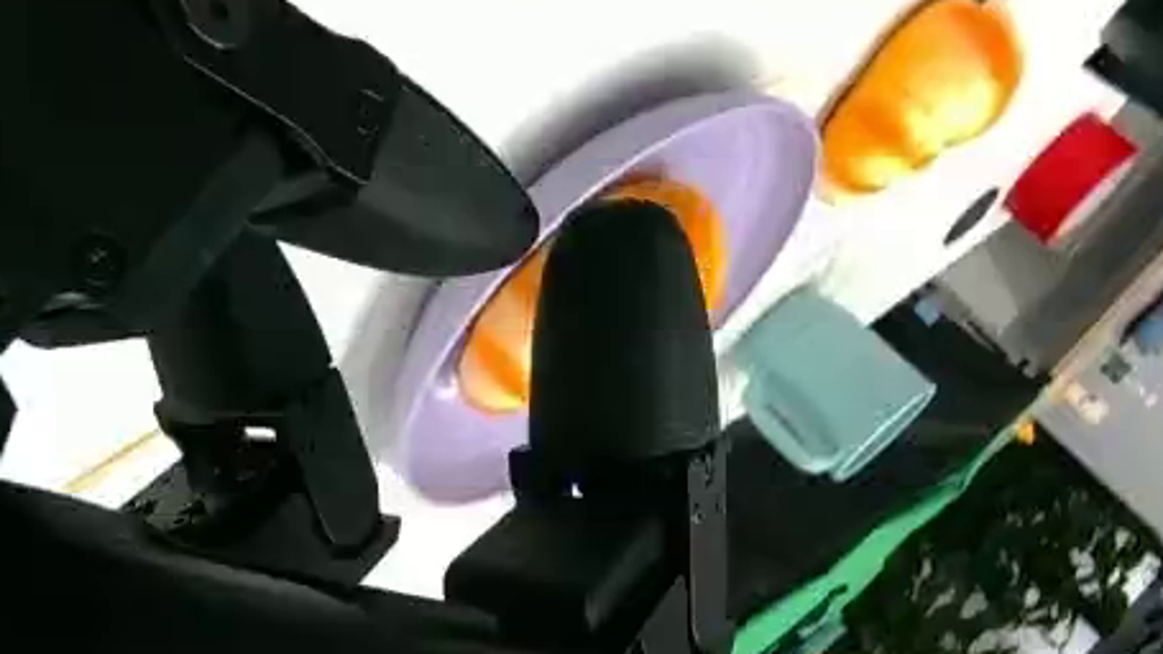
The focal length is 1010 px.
Relative to the mug, is the camera's pointing error a rightward one?
no
If you stood opposite the camera facing the lens, which side is the mug on, left or right?
left
